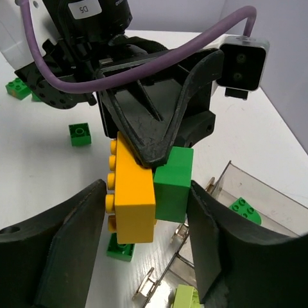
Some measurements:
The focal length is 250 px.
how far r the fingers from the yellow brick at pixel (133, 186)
Around 2.3 centimeters
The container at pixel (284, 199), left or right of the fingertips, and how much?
Right by 18.3 centimeters
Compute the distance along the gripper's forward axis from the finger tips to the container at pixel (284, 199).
Around 9.3 centimeters
